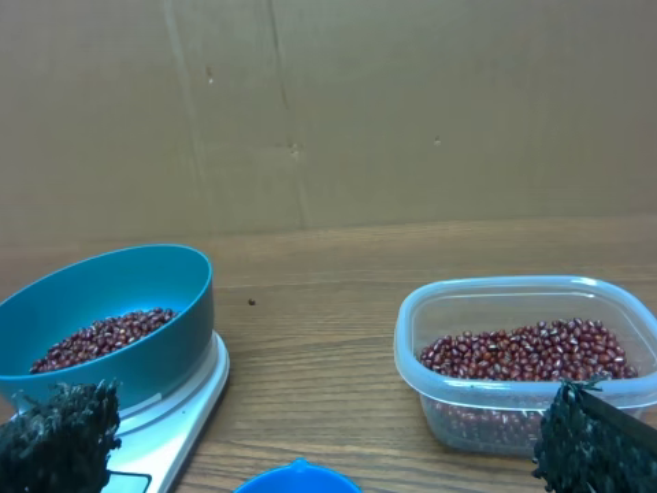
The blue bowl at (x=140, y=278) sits 355 mm from the gripper's fingertips.
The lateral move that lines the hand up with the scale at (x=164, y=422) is 122 mm to the left.
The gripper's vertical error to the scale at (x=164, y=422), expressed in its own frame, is 174 mm down.
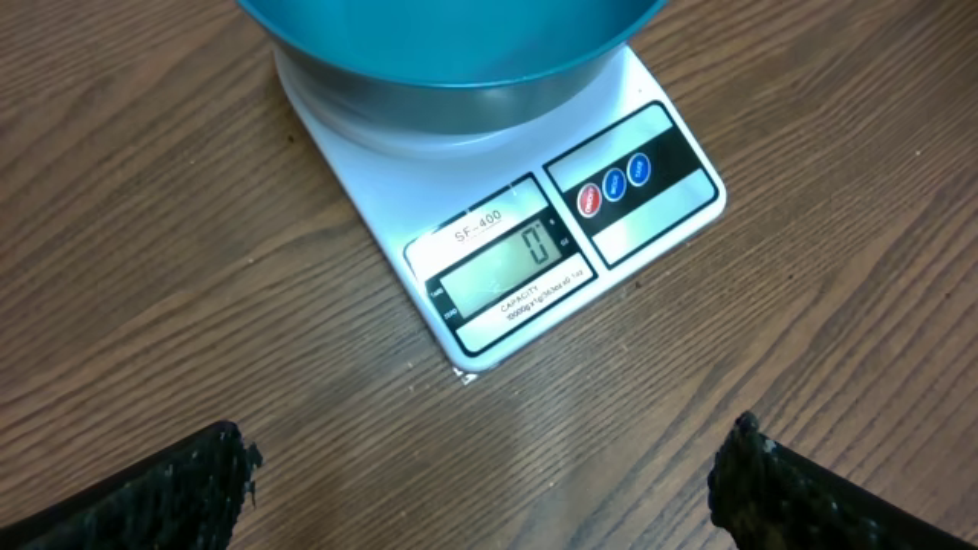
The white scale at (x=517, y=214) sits 137 mm from the gripper's fingertips.
